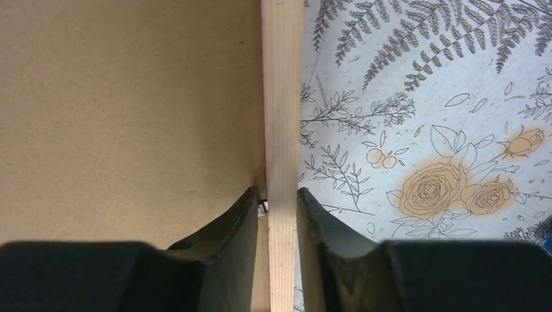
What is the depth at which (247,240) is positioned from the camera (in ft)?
0.334

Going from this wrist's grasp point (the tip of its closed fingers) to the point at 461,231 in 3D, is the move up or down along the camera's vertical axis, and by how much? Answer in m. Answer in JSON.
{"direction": "down", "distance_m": 0.031}

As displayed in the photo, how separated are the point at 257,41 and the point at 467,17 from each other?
0.094 m

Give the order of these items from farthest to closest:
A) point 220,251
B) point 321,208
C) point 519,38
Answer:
1. point 519,38
2. point 321,208
3. point 220,251

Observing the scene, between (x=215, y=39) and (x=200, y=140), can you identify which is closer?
(x=215, y=39)

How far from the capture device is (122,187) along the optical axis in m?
0.150

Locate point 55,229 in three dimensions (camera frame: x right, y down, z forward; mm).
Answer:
(-130, 41, 161)

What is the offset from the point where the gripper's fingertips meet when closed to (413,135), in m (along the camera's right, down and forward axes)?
(0.073, -0.031, 0.002)

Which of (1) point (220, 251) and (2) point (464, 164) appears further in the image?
(2) point (464, 164)

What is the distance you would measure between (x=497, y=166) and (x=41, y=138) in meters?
0.246

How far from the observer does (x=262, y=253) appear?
0.594ft

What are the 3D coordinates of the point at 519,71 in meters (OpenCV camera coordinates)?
(0.119, -0.044, 0.138)

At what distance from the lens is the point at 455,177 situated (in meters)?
0.167

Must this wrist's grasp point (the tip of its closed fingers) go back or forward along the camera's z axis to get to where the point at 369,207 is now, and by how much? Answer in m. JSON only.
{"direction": "forward", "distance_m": 0.025}

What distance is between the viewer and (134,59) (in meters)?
0.119

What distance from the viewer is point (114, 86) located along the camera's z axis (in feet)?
0.407

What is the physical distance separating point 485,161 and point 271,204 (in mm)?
128

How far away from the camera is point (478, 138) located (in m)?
0.155

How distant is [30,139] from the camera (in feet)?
0.434

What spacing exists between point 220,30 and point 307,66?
4.1cm

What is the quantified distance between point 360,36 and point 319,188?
83mm

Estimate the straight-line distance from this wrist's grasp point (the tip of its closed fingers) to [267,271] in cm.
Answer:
7.1

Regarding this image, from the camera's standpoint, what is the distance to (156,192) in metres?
0.153

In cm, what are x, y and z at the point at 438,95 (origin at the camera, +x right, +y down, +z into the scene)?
(8.1, -3.2, 14.1)

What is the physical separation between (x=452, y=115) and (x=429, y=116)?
0.48 inches

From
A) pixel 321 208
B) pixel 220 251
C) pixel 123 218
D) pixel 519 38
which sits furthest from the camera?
pixel 123 218

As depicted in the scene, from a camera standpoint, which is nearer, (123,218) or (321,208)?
(321,208)
